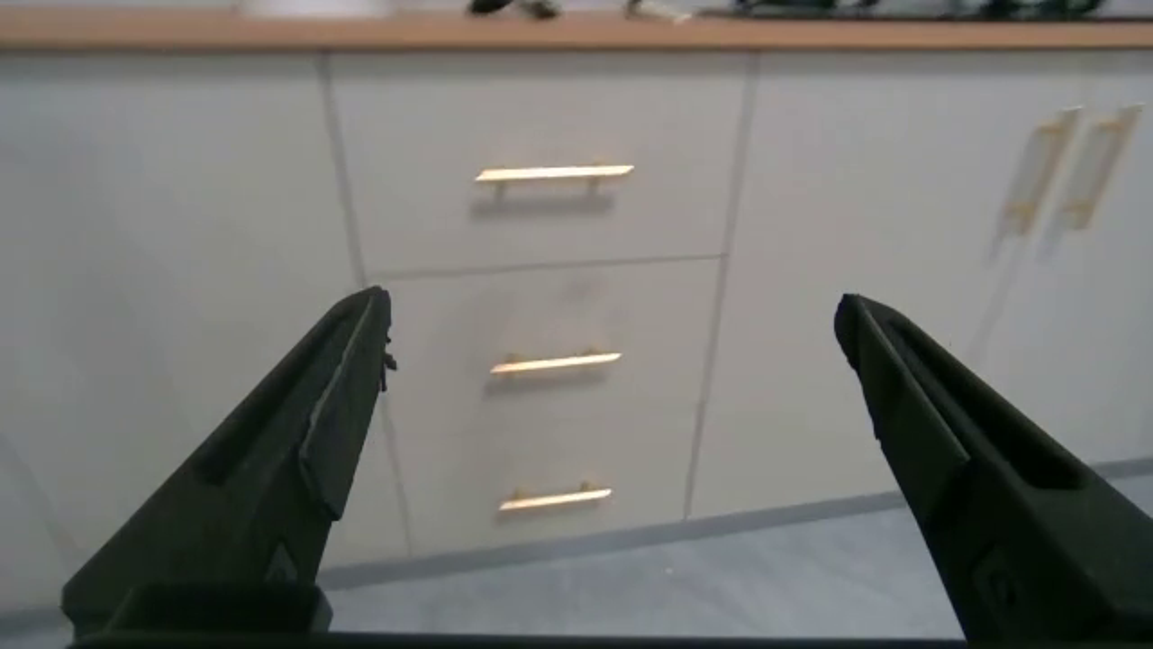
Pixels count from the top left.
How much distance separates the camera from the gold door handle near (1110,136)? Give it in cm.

From the lens, the gold door handle near (1110,136) is about 70.4 cm away.

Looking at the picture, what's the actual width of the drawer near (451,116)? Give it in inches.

Side to side, the width of the drawer near (451,116) is about 8.4 in.

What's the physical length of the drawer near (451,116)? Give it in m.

In the real world, the longest dimension of the drawer near (451,116) is about 0.401 m.

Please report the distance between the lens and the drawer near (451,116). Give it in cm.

The estimated depth of the drawer near (451,116) from the camera is 56.5 cm.

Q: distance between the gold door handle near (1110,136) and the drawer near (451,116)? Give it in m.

Going straight from the gold door handle near (1110,136) to the drawer near (451,116) covers 0.773 m.

